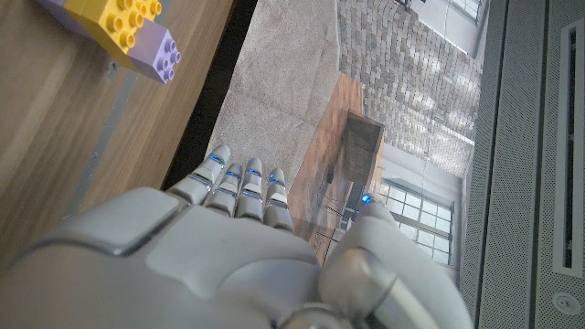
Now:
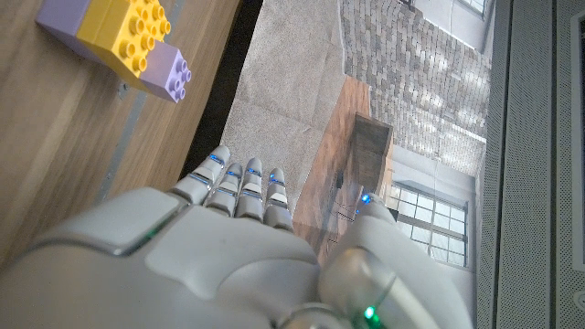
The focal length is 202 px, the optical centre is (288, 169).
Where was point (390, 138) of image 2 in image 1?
[381, 136]
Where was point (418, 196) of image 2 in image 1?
[406, 194]
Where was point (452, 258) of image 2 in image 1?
[436, 255]
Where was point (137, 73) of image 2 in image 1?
[125, 49]
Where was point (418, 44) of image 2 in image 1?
[412, 45]
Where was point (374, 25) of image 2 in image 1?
[370, 24]
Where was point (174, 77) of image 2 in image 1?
[162, 56]
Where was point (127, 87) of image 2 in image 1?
[117, 66]
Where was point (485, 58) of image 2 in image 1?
[477, 62]
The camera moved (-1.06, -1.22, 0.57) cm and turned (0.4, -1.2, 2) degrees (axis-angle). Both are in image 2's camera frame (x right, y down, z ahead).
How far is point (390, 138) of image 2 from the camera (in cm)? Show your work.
In image 1: (381, 136)
Lens distortion: small
Corrected for the turn = (381, 136) rotated by (-0.4, 1.2, -2) degrees = (385, 134)
Disparity in x = 385 − 390 = -5 px, too small to triangulate
Estimated depth ≈ 56.8 cm
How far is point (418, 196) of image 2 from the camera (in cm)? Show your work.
In image 1: (406, 194)
Lens distortion: small
Corrected for the turn = (406, 194) rotated by (-0.4, 1.2, -2) degrees = (413, 191)
Disparity in x = 413 − 418 = -5 px, too small to triangulate
Estimated depth ≈ 57.0 cm
